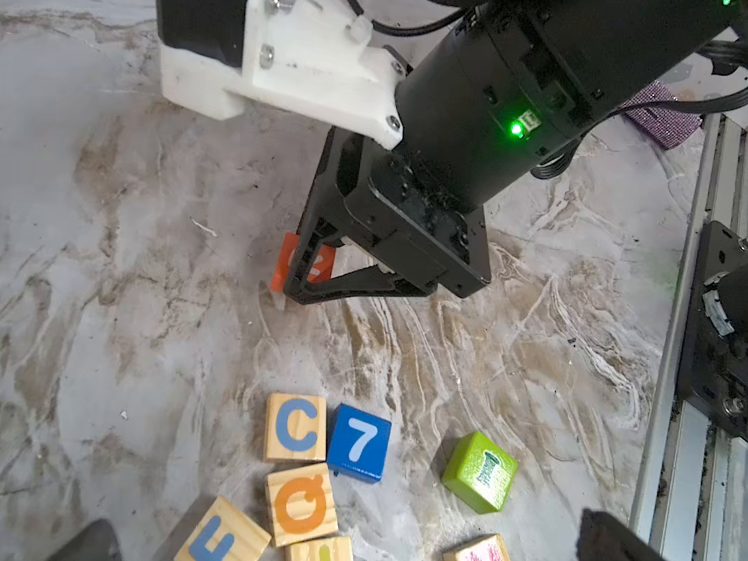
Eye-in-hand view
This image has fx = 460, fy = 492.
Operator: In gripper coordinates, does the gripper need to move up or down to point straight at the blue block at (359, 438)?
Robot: down
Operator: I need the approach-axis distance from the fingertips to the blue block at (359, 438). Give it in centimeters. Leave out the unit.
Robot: 11.6
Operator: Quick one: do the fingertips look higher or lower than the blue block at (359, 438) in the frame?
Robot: lower
